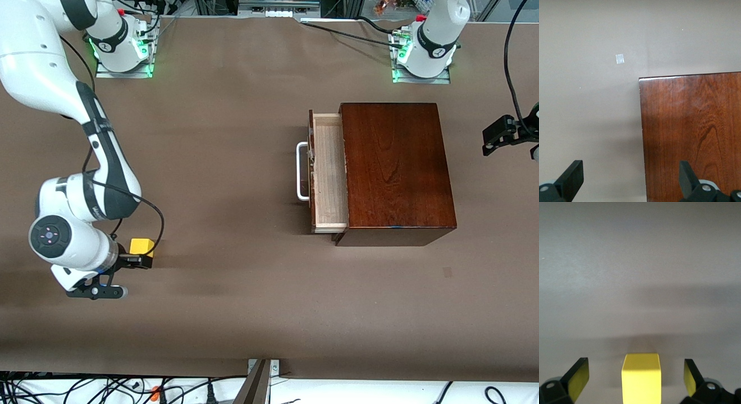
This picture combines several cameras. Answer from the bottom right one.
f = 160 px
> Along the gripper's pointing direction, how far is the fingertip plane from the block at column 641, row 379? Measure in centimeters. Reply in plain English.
The forward distance from the fingertips along the gripper's pointing direction to the block at column 641, row 379 is 3.2 centimeters.
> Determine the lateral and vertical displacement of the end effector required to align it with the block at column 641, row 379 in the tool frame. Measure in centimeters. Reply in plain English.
To aim the arm at the block at column 641, row 379, jog it 0.3 centimeters right and 3.7 centimeters down.
